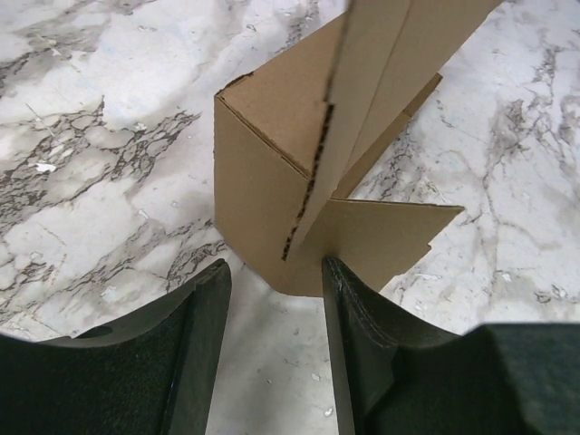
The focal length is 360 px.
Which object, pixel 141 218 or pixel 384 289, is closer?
pixel 141 218

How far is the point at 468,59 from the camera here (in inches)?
13.65

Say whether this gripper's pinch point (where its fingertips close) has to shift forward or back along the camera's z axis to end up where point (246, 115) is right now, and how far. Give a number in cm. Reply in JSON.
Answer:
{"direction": "back", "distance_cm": 3.0}

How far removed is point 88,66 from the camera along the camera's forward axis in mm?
223

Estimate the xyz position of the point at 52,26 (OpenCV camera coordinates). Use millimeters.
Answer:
(-157, -127, 229)

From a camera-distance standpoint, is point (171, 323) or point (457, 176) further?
point (457, 176)

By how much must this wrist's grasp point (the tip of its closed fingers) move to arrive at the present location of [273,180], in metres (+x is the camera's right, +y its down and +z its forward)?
(0.000, -0.033, -0.023)

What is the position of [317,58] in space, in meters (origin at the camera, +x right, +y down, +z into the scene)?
(0.010, -0.065, 0.141)

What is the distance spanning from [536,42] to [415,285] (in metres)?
0.37

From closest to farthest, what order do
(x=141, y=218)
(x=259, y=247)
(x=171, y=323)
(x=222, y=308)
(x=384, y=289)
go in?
1. (x=171, y=323)
2. (x=222, y=308)
3. (x=259, y=247)
4. (x=141, y=218)
5. (x=384, y=289)

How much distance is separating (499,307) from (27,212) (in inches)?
10.93

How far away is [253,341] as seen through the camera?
0.18 m

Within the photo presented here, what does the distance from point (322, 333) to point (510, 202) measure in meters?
0.19

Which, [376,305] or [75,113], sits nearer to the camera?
[376,305]

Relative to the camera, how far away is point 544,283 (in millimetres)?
247

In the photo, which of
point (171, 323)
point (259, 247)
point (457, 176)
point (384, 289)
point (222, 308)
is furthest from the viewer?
point (457, 176)

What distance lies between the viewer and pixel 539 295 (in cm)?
24.1

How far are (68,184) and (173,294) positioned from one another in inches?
5.00

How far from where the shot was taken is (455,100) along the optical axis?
0.31 meters

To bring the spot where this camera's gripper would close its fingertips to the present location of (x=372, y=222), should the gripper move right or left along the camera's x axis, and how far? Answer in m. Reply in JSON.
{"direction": "right", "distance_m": 0.037}

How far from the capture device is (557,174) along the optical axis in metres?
0.30

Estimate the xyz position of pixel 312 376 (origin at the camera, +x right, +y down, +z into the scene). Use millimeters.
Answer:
(9, 78, 178)

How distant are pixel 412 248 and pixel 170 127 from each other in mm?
160

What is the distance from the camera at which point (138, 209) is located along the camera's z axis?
7.54 inches

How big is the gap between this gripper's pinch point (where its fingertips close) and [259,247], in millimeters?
23

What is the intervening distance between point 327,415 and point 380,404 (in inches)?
5.03

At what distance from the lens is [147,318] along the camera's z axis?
84 mm
